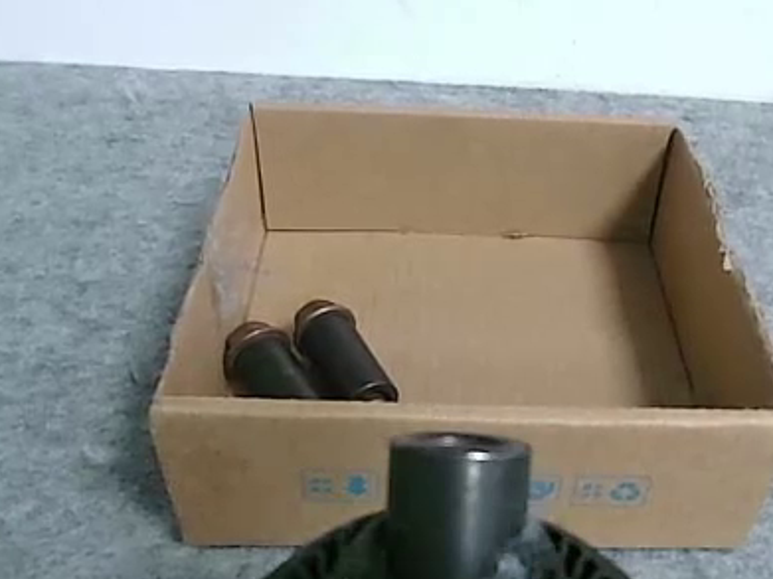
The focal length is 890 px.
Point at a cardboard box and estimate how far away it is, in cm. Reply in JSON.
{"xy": [536, 273], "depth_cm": 32.8}
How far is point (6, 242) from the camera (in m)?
0.32
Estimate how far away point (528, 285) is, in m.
0.32
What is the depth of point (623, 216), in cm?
33.9
